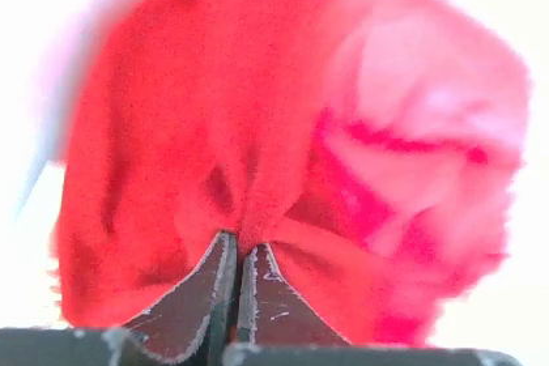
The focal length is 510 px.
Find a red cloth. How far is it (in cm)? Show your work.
Location: (327, 115)
Endpoints: (73, 119), (508, 181)
Size in pixels = √((508 - 73)² + (181 - 119)²) = 439 px
Real size ≈ 24.4 cm
Depth = focal length · real size / size in pixels = 510 · 24.4 / 439 = 28.3 cm
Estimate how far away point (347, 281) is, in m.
0.278
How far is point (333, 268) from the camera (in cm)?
27.4
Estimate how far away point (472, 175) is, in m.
0.292
